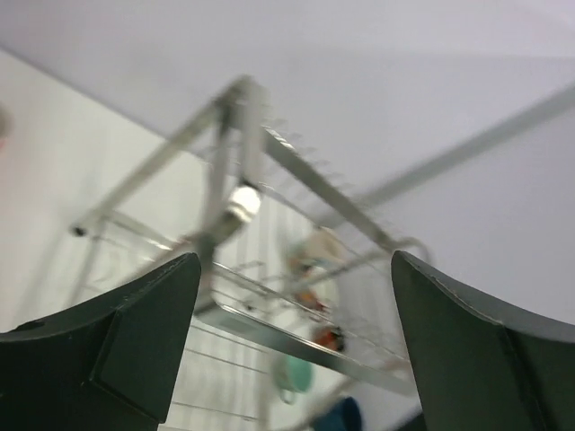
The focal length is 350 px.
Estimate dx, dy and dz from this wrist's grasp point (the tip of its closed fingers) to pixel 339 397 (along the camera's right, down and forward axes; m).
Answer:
(0.073, 0.267, 0.400)

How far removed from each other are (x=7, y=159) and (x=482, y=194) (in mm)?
1021

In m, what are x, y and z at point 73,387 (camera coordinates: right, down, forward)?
(-0.042, 0.033, 0.066)

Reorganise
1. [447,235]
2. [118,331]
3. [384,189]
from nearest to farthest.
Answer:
[118,331]
[447,235]
[384,189]

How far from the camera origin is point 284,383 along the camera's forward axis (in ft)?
2.374

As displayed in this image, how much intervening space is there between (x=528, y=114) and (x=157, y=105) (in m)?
0.920

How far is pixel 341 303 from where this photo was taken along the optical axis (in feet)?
3.578

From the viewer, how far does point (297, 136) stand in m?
0.879

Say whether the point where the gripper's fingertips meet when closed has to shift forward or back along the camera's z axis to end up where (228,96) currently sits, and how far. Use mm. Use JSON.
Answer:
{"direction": "forward", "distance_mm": 224}

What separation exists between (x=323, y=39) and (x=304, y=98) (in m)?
0.140

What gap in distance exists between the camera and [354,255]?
1.127m

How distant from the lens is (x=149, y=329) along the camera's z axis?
10.0cm

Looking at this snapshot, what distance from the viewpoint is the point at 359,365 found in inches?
14.16

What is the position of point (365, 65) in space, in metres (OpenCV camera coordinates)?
(0.153, -0.317, 0.732)

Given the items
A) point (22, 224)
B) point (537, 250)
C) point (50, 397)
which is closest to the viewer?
point (50, 397)

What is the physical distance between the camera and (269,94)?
76.4 centimetres

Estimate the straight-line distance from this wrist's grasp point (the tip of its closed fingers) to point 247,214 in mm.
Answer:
108

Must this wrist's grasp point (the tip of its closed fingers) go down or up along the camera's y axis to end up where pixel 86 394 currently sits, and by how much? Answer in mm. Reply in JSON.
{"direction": "down", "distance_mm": 17}

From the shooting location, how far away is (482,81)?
0.809 meters

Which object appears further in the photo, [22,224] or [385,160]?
[385,160]

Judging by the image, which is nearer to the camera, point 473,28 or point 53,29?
point 53,29

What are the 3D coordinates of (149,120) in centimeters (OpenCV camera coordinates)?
(-31.9, -21.3, 78.1)

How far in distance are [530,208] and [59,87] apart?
1.058 meters

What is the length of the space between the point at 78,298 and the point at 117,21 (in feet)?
1.520

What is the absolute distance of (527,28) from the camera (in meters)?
0.711

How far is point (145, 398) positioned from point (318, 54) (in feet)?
2.342

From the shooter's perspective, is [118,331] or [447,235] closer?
[118,331]
